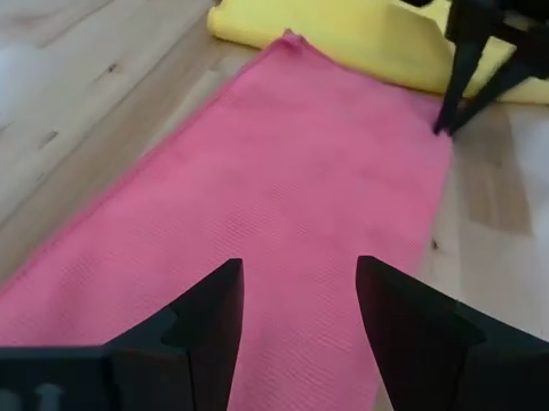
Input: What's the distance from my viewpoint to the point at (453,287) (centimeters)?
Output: 17.6 centimeters
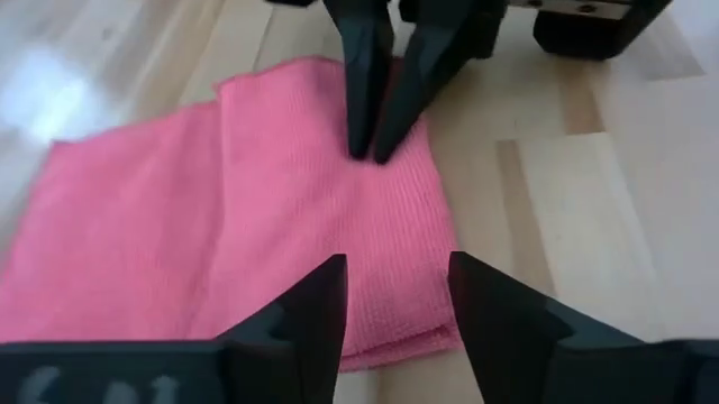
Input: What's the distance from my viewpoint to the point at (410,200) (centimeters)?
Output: 15.0 centimeters
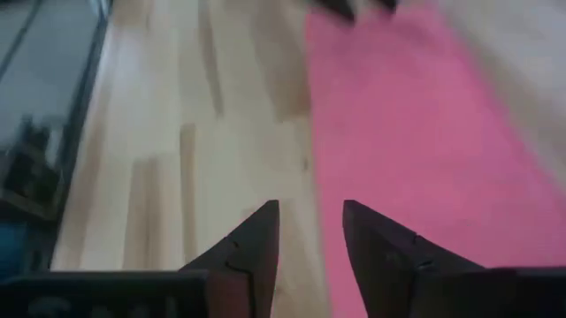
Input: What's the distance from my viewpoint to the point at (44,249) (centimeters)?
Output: 21.3 centimeters
